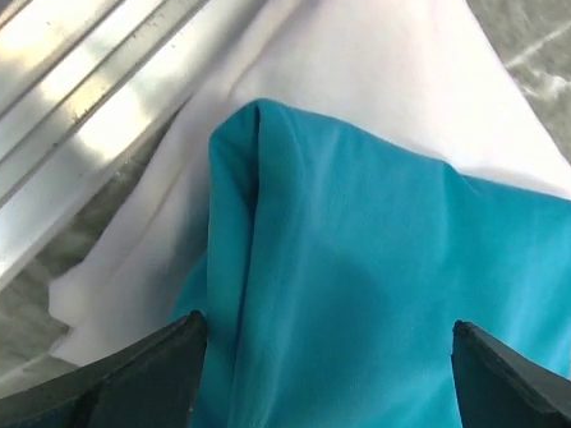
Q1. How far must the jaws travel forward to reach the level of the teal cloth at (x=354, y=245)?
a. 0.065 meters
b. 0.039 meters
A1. b

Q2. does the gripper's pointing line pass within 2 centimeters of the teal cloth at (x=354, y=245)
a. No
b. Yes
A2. b

